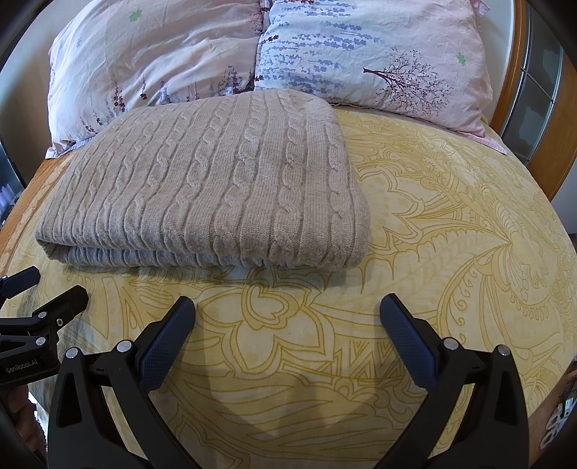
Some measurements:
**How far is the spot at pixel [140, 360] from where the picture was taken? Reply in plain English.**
The depth of the spot at pixel [140, 360] is 5.7 cm.

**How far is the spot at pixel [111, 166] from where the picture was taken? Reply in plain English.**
The depth of the spot at pixel [111, 166] is 11.9 cm.

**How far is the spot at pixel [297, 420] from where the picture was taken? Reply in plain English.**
The depth of the spot at pixel [297, 420] is 7.6 cm.

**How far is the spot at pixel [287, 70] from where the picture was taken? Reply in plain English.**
The depth of the spot at pixel [287, 70] is 24.0 cm.

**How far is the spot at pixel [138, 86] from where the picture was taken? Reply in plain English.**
The depth of the spot at pixel [138, 86] is 23.8 cm.

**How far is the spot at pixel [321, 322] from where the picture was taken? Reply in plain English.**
The depth of the spot at pixel [321, 322] is 10.8 cm.

